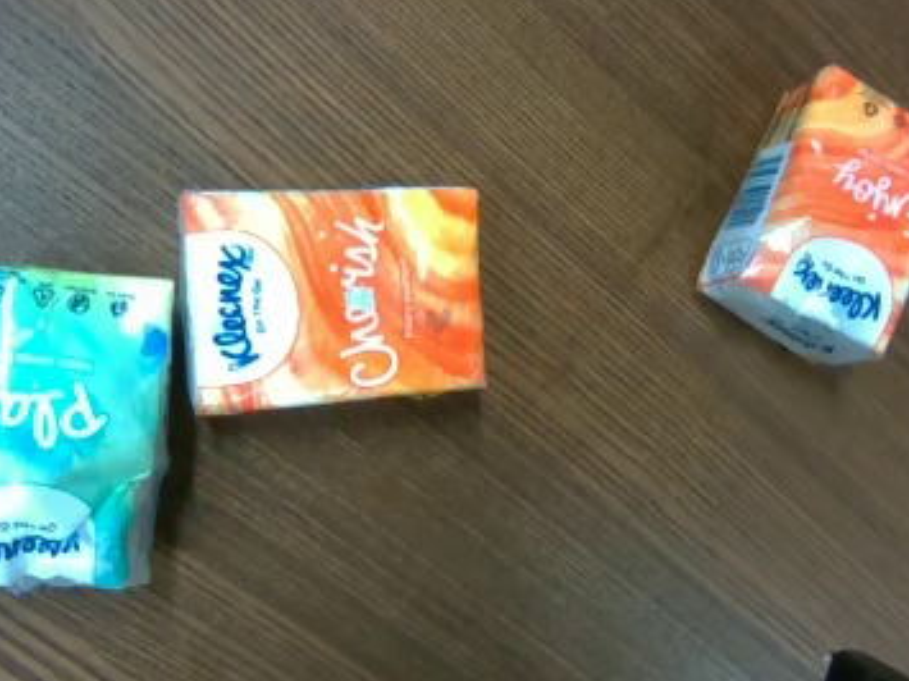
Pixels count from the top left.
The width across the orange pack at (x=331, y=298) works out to 2.0 inches.
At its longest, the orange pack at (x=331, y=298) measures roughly 2.8 inches.
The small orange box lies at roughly 9.2 inches from the camera.
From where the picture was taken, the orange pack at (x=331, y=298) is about 7.7 inches away.
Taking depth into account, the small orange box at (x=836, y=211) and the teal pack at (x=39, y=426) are 8.5 inches apart.
